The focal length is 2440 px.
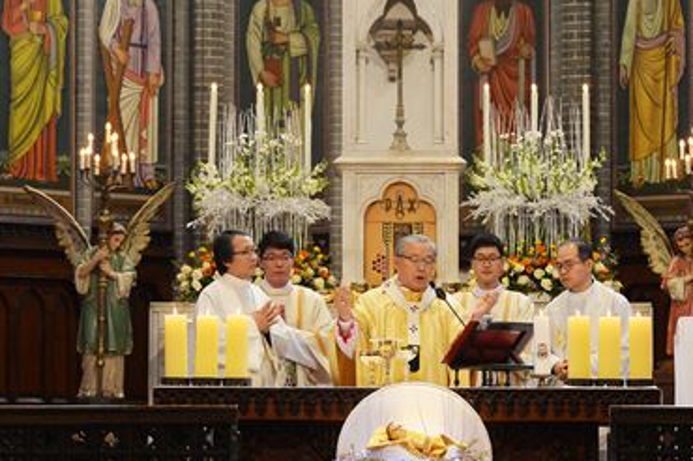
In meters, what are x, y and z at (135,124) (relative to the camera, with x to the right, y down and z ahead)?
(-2.14, -1.07, 24.78)

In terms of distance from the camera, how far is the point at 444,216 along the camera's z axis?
53.8 feet

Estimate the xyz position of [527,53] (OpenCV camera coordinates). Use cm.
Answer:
(187, -183, 2511)

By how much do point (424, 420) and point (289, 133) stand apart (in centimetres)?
829

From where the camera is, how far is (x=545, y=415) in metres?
12.5

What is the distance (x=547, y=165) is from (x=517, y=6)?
6.26 metres

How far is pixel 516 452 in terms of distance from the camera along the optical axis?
1269 cm

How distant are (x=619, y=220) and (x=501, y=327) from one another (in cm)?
1247

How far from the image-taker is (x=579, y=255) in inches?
569

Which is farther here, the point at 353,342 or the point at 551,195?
the point at 551,195

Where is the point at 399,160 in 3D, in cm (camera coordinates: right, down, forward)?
(36, -47, 1644)

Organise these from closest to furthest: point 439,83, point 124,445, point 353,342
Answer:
1. point 124,445
2. point 353,342
3. point 439,83

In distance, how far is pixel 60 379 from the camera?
2363 cm

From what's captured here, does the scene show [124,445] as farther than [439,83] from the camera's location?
No

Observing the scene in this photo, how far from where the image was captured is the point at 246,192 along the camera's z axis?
65.7 ft

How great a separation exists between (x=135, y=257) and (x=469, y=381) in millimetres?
8392

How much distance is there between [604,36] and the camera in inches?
984

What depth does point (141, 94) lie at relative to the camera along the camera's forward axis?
24815mm

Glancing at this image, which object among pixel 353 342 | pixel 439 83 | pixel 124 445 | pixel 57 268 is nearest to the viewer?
pixel 124 445

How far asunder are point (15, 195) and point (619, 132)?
6.13 meters

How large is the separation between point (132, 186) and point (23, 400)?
253 cm

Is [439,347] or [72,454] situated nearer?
[72,454]

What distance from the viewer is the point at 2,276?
23474mm
